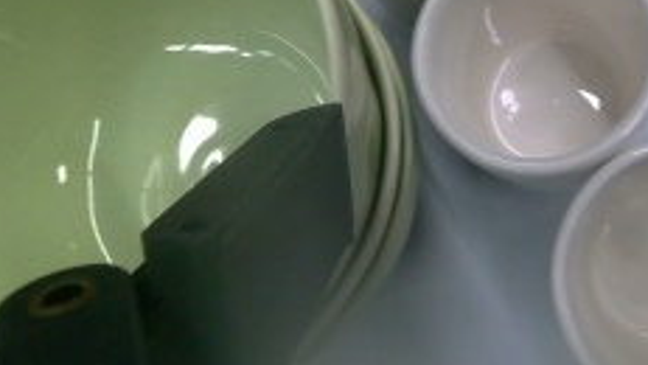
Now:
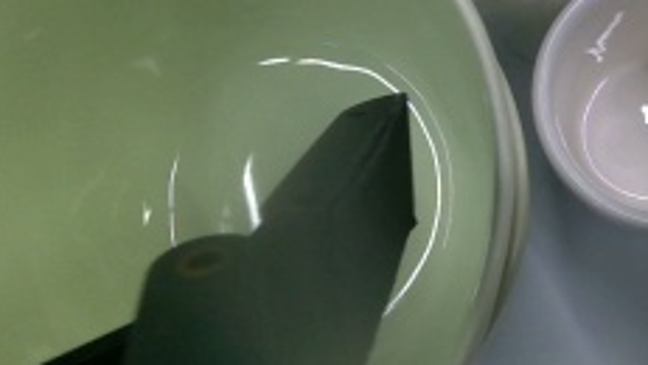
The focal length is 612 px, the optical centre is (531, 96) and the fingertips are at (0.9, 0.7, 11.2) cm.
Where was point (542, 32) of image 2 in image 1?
[421, 1]
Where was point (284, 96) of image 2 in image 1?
[195, 80]
